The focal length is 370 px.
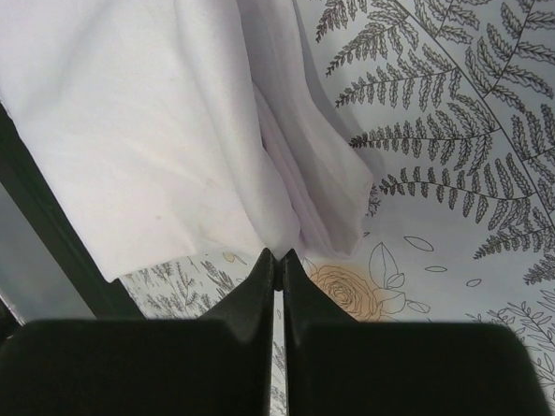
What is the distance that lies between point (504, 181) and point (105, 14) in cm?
16.8

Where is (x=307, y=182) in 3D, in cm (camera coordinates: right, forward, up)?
(1.3, 16.5, 1.1)

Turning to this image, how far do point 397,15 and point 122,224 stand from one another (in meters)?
0.180

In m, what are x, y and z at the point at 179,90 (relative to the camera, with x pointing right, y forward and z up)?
(-0.041, 0.154, 0.049)

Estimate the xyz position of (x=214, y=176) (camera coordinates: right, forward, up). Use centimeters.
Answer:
(-3.0, 17.5, 1.5)

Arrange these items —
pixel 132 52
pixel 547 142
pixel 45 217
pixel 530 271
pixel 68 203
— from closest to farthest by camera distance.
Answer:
pixel 547 142 → pixel 530 271 → pixel 132 52 → pixel 68 203 → pixel 45 217

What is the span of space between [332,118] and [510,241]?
0.081m

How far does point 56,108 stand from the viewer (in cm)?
18.6

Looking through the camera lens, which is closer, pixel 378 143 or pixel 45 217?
pixel 378 143

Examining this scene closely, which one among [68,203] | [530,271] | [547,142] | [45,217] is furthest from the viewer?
[45,217]

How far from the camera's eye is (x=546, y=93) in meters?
0.107

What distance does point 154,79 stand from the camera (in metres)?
0.157

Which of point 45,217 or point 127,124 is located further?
point 45,217

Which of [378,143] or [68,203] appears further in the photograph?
[68,203]

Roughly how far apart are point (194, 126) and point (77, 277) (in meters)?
0.330

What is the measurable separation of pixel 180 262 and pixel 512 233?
0.693 ft

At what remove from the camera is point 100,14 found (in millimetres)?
154

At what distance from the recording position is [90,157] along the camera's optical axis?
0.651 feet

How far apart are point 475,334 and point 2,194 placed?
51.6 cm

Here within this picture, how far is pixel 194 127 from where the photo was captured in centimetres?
16.3

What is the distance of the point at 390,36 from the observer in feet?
0.404

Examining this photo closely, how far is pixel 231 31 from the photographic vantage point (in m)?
0.123

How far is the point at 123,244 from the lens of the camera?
225 millimetres
